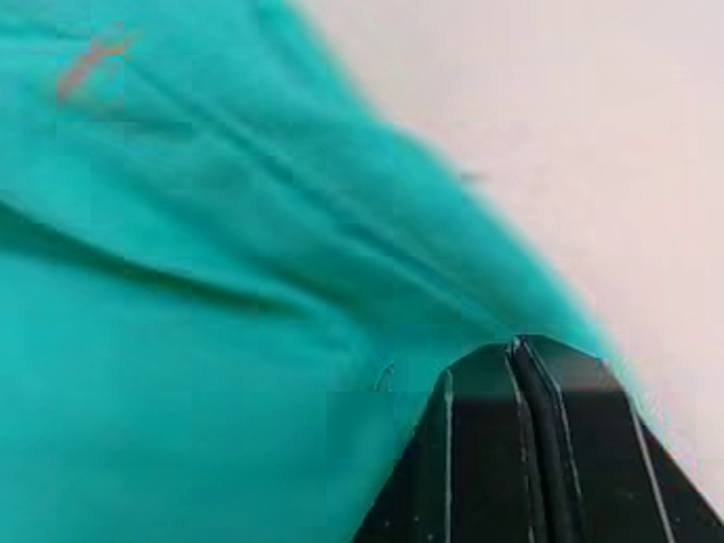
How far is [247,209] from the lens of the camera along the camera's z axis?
116 millimetres

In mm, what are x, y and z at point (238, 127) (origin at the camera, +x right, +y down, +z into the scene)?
(-17, -20, 120)

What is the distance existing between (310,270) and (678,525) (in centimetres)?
6.4

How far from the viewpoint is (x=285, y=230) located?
4.47 inches

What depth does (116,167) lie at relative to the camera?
4.88 inches

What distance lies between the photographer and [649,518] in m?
0.060

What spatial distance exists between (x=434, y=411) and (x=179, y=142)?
6.6 centimetres

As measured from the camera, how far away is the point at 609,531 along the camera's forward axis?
0.059 m

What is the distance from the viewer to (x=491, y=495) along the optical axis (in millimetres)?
62

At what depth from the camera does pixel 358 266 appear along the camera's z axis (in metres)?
0.110

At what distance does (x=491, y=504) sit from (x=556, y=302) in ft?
0.161

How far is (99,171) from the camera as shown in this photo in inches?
4.90

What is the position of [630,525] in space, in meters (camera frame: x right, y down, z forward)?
(0.020, 0.019, 0.059)

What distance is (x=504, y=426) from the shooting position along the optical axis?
68mm

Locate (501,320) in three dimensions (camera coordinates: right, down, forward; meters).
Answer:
(0.018, 0.006, 0.103)

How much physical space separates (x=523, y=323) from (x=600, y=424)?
0.117 ft
